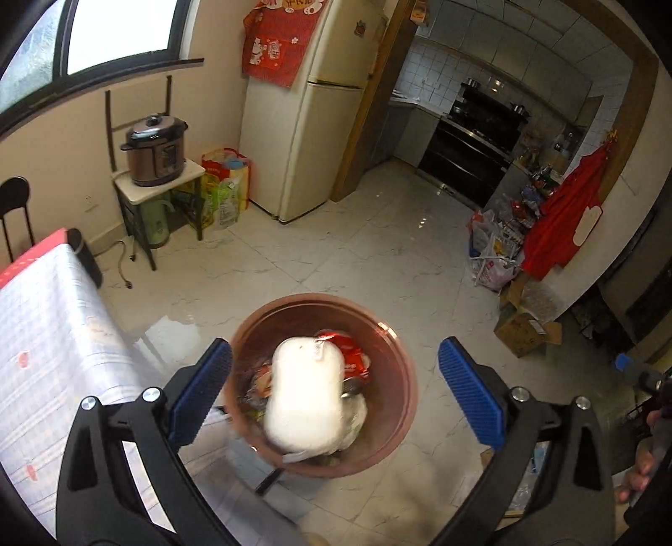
- If I'm looking through this camera, how far away is the round reddish-brown plastic bin near column 403, row 378? Roughly is fine. Don't use digits.
- thirty-four centimetres
- Of the point at column 249, row 433 and the cream two-door refrigerator near column 303, row 126, which lies nearer to the camera?
- the point at column 249, row 433
- Estimate how far from the lens the point at column 296, row 350 is. Roughly is fine. Don't use digits.
- thirty-two centimetres
- Of the two, the point at column 548, row 339 and the point at column 177, row 404, which is closest to the camera?
- the point at column 177, row 404
- Can you tell if the point at column 500, row 161 is more than 100 centimetres away from the camera?
- yep
- What distance is the point at column 316, row 108 from the camera at? Roughly is fine. Don't use digits.
- one hundred six centimetres
- How far does the point at column 177, row 404 sit from the round reddish-brown plastic bin near column 403, row 378? Roughly is fine. Don't use digits.
- thirty-three centimetres
